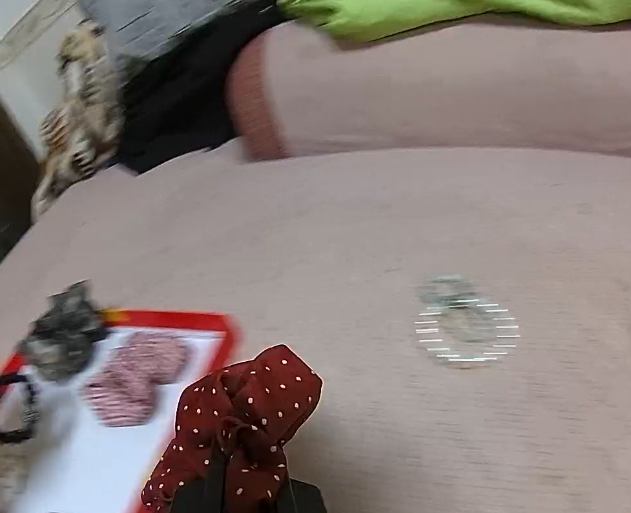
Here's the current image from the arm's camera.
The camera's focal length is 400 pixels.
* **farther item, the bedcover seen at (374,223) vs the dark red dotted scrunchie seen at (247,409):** the bedcover
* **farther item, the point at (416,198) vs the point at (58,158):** the point at (58,158)
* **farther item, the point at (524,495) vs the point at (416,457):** the point at (416,457)
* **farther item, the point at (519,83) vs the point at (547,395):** the point at (519,83)
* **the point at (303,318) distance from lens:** 0.321m
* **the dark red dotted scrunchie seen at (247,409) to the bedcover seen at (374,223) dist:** 0.310m
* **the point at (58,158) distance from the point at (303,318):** 0.817m
